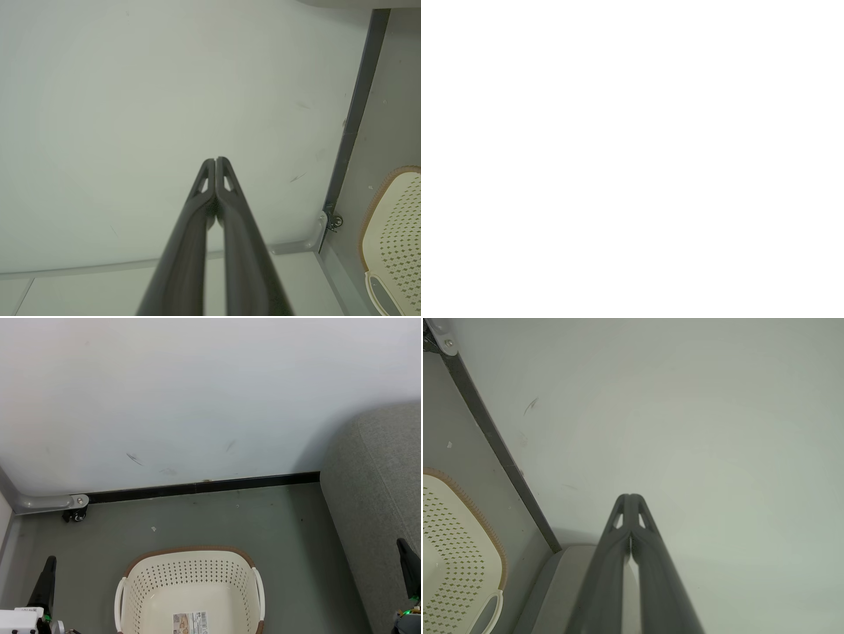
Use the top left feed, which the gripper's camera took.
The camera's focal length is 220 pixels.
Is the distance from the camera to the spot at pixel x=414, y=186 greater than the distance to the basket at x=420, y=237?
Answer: no
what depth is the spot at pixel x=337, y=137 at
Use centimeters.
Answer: ~63.3 cm
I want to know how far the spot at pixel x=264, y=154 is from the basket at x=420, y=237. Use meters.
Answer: ~0.389 m
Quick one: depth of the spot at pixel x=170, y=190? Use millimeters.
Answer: ~675 mm
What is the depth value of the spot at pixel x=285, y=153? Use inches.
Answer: ~25.4 in
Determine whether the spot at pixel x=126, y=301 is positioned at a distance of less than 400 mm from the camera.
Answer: no
